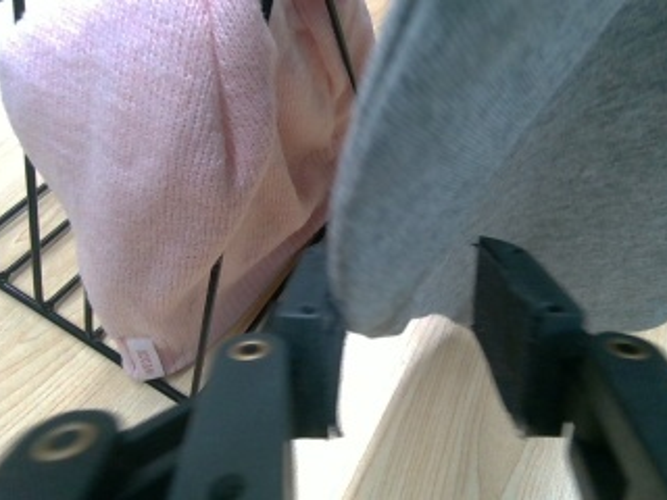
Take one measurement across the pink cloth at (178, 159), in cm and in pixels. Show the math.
Physical size: about 12.1 cm
Opposite edges: (66, 209), (348, 84)
Size in the image = sqrt((348 - 66)^2 + (209 - 84)^2) = 308 px
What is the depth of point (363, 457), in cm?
21.1
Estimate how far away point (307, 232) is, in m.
0.259
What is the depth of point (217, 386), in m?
0.065
